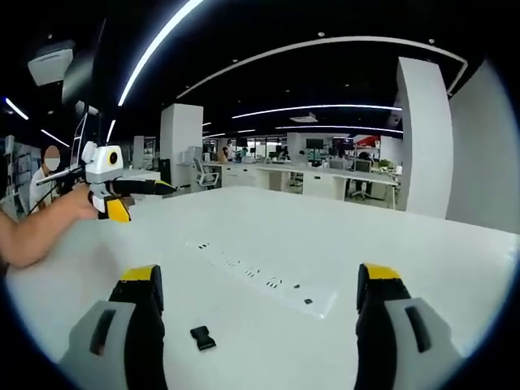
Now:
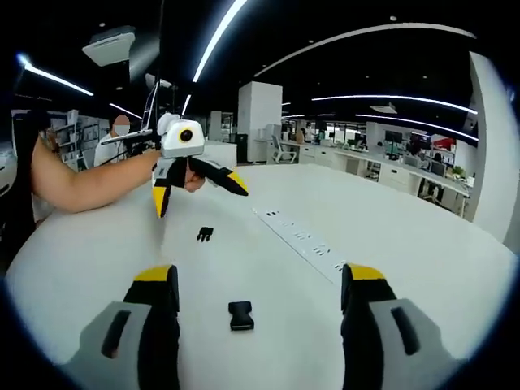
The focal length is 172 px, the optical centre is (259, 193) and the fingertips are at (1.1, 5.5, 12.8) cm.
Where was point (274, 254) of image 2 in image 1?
[214, 283]
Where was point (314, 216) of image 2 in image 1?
[242, 242]
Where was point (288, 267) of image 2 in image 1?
[228, 292]
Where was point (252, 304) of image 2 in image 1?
[207, 327]
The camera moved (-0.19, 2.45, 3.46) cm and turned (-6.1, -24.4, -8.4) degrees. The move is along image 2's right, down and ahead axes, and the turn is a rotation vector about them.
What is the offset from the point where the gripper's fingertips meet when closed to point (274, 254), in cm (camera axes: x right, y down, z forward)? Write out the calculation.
Match in image 1: (214, 283)
Lens distortion: too large to triangulate
Depth ≈ 20.9 cm
Right of the camera ≈ 1.9 cm
Down from the camera ≈ 7.8 cm
Offset = (right, down, depth) − fingertips = (1.9, 7.8, 20.9) − (1.1, 5.5, 12.8) = (0.8, 2.3, 8.1) cm
Would the fingertips close on that exact spot? no
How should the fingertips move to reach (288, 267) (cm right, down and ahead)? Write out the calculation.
Match in image 1: (228, 292)
Lens distortion: too large to triangulate
Depth ≈ 18.6 cm
Right of the camera ≈ 3.4 cm
Down from the camera ≈ 8.7 cm
Offset = (right, down, depth) − fingertips = (3.4, 8.7, 18.6) − (1.1, 5.5, 12.8) = (2.3, 3.2, 5.8) cm
Would the fingertips close on that exact spot? no
